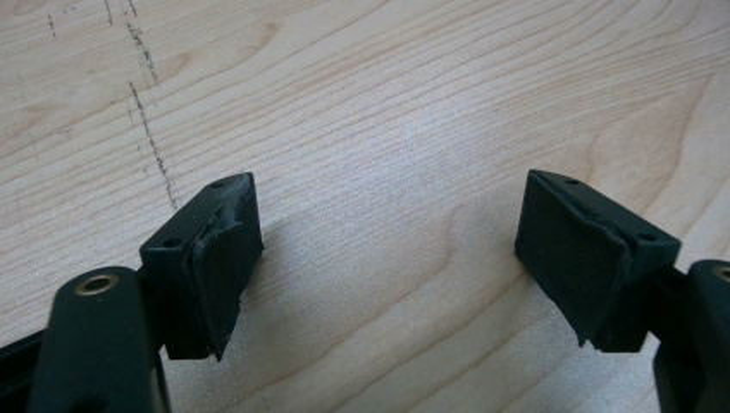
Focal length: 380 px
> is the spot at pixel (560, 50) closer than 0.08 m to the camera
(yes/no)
No.
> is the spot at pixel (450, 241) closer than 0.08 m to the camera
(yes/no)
No.
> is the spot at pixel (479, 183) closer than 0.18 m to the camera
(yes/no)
Yes.
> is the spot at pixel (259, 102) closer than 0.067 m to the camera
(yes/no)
No.
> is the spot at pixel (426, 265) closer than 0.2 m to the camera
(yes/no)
Yes.
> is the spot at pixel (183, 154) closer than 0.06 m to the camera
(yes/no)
No.
